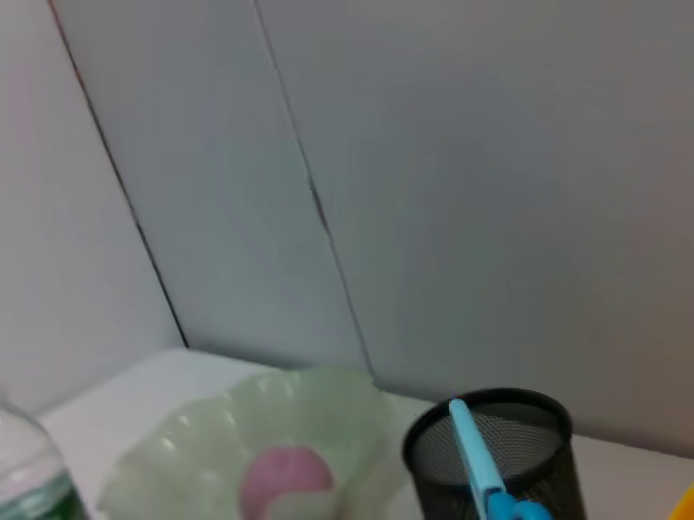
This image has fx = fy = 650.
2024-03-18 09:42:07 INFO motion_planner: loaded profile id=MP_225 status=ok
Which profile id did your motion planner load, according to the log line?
MP_225
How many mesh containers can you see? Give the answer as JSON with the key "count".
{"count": 1}
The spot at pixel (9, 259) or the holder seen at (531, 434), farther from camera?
spot at pixel (9, 259)
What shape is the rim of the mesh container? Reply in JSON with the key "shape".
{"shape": "round"}
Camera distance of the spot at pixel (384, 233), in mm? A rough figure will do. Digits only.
538
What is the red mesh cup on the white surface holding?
The mesh cup is black, not red, and it has a light blue object in it.
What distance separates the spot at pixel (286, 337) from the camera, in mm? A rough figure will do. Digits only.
724
